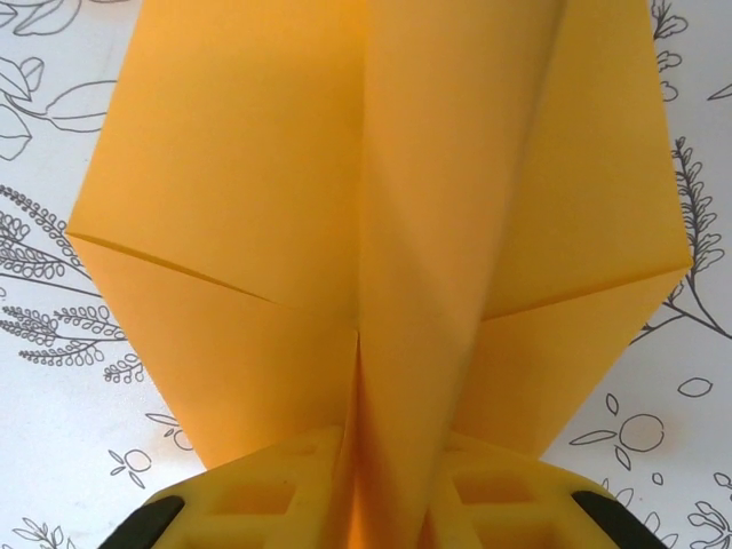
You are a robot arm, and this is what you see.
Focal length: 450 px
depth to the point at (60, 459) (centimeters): 10.0
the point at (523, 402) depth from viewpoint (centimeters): 8.7
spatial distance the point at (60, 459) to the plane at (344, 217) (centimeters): 8.6
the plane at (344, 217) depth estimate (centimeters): 8.1
